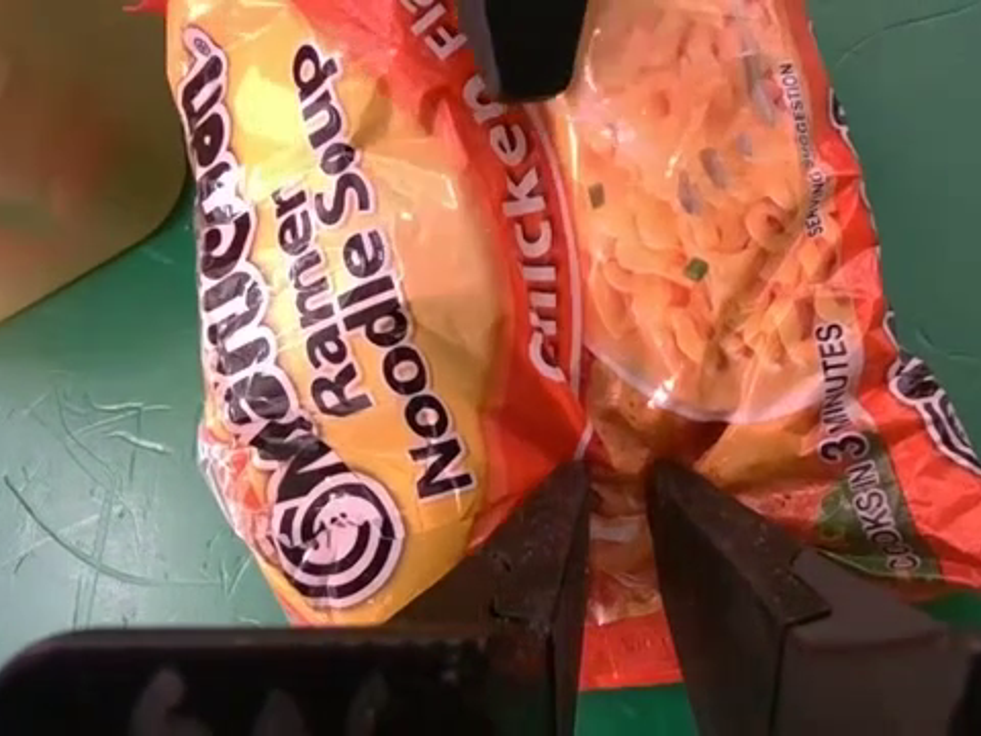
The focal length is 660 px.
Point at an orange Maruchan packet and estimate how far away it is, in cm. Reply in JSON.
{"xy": [522, 287], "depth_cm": 9.9}
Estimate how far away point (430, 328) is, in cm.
9.4
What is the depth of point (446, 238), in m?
0.094
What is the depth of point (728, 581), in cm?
7.1
